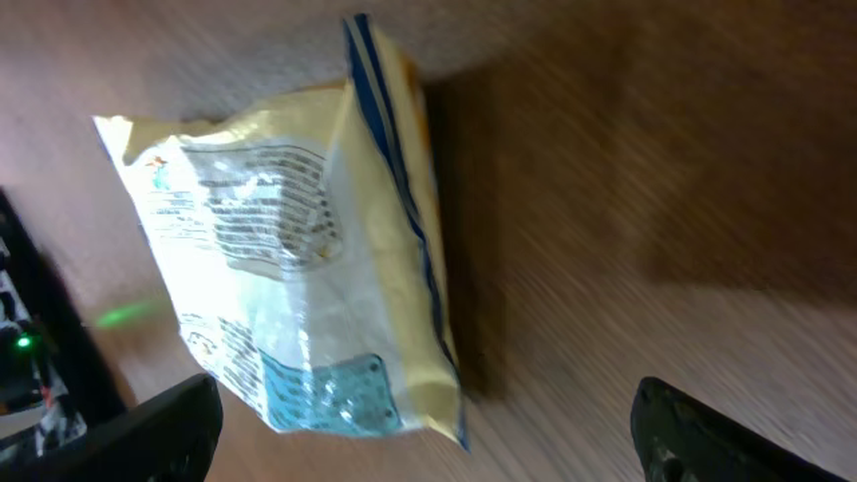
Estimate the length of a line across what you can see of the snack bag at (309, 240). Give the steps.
True span ≈ 11.0 cm
Opposite edges: (257, 105), (385, 434)
Span in the image = √((385 - 257)² + (434 - 105)²) = 353 px
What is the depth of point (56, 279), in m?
0.42
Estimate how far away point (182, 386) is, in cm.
8.3
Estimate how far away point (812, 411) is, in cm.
10.4
